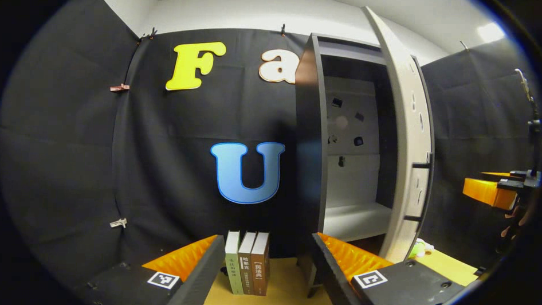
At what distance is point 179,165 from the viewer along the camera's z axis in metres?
0.739

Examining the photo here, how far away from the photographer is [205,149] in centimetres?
77.2

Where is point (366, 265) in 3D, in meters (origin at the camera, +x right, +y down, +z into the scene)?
(0.063, 0.083, 0.085)

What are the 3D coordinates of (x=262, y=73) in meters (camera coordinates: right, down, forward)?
(-0.042, -0.443, 0.822)

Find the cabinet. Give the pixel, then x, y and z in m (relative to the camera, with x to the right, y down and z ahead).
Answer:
(354,143), at (0.355, -0.045, 0.722)

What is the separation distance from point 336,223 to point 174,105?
0.855m

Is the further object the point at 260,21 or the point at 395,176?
the point at 260,21

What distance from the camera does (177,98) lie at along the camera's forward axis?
0.734 m

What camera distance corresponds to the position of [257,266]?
18.04 inches

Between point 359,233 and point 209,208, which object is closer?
point 359,233

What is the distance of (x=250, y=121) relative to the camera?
81.0 centimetres

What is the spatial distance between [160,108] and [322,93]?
2.325 feet

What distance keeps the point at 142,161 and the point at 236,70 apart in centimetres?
66.1

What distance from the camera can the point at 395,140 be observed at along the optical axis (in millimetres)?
605

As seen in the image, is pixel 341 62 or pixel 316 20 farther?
pixel 316 20

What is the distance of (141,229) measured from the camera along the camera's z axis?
649 millimetres

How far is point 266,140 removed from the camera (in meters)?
0.817

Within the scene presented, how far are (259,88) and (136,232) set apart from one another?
3.305 ft
